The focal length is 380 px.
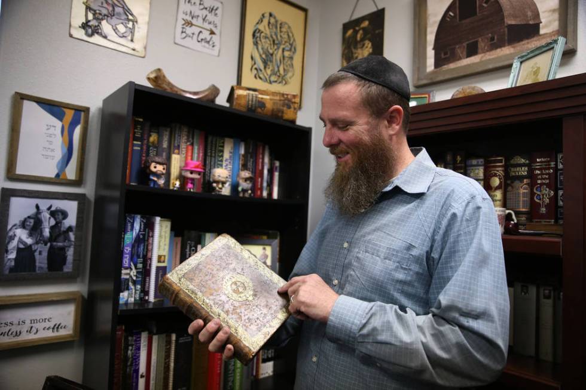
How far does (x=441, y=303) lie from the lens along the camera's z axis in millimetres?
778

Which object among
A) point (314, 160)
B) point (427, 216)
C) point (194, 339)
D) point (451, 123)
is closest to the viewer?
point (427, 216)

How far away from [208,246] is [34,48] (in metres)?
1.09

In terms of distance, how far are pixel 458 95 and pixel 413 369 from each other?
3.54 ft

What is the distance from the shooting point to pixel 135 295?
1439 mm

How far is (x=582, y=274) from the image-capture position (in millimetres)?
1029

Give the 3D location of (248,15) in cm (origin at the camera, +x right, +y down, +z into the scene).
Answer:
(-23, -94, 200)

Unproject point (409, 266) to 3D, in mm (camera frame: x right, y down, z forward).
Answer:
(269, 165, 887)

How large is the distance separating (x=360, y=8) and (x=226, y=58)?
0.79m

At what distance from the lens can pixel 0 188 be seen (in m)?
1.37

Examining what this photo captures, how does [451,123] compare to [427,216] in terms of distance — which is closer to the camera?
[427,216]

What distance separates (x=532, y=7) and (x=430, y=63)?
0.43 m

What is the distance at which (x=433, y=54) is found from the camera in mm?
1745

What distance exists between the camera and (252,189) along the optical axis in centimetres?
185

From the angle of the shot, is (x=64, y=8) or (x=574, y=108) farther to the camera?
(x=64, y=8)

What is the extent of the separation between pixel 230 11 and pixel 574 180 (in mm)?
1683

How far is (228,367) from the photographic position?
167 centimetres

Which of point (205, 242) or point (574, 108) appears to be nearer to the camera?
point (574, 108)

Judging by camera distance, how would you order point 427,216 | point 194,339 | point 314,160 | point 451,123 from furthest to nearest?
1. point 314,160
2. point 194,339
3. point 451,123
4. point 427,216

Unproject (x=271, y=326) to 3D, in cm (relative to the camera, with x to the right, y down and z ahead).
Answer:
(-5, 32, 93)

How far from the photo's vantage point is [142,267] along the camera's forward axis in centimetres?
146

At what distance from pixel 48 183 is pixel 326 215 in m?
1.07

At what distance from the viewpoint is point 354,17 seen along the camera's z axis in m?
2.13
